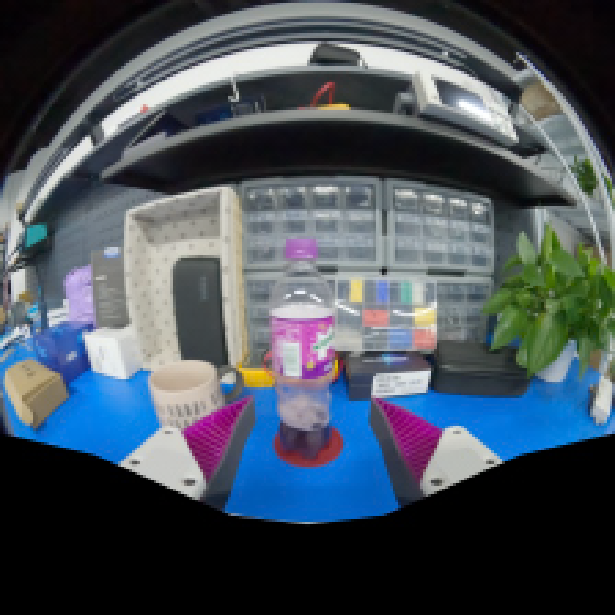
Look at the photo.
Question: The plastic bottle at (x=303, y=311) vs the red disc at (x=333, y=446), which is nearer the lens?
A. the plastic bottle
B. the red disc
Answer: A

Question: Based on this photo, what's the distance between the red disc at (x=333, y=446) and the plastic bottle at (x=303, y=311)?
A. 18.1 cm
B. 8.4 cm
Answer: A

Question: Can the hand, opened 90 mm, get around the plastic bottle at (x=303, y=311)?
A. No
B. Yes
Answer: B

